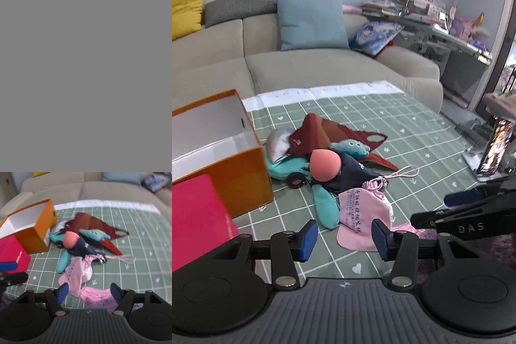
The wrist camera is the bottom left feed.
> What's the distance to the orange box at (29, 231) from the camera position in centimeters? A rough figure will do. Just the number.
25
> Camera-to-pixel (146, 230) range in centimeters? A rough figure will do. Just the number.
34
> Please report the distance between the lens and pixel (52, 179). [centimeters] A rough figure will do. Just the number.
90
